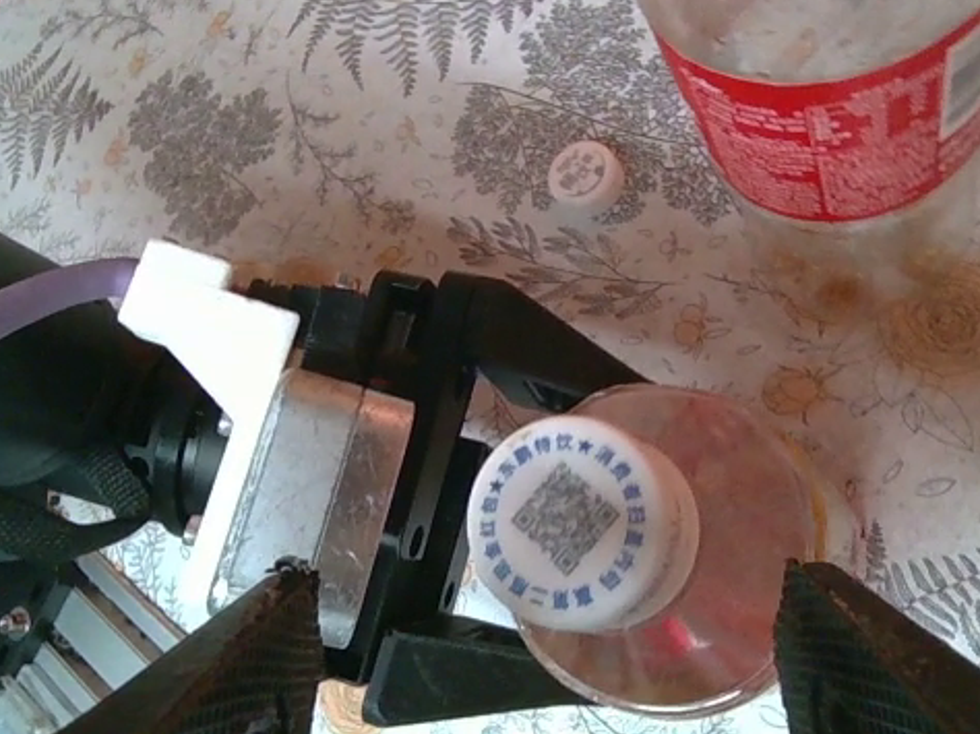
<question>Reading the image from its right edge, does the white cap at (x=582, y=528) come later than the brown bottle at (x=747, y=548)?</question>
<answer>yes</answer>
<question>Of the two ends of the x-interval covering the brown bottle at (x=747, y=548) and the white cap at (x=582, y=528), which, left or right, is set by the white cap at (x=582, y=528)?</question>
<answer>left</answer>
